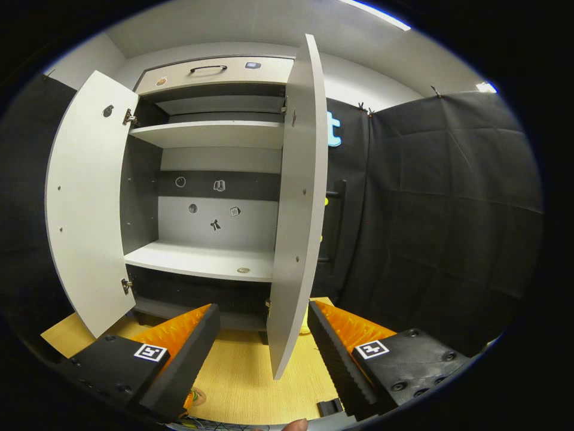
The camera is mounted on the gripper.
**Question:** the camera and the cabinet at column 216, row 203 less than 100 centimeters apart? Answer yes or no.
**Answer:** Yes.

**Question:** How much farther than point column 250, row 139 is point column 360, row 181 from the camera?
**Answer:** Something like 53.7 centimeters.

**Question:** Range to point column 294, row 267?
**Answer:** The camera is 27.5 centimeters from point column 294, row 267.

